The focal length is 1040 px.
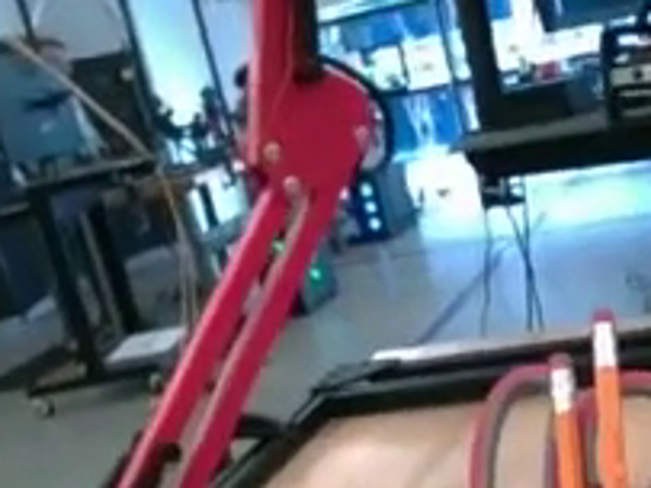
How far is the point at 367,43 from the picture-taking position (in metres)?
4.788

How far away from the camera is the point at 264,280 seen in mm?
411

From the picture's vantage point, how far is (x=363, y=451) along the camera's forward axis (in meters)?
0.733

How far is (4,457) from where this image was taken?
158.33 inches

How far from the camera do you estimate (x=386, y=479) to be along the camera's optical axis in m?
0.673

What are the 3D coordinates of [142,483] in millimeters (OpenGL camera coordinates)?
(-63, -85, -372)

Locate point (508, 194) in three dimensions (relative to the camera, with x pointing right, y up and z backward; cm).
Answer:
(26.8, 7.1, -150.3)

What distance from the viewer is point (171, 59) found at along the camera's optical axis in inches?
221.30

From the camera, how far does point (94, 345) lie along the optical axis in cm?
470.1

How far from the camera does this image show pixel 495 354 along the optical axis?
832mm

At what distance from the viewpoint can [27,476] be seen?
3683 mm

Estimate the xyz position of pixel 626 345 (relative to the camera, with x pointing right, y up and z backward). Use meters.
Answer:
(0.235, -0.078, -0.781)
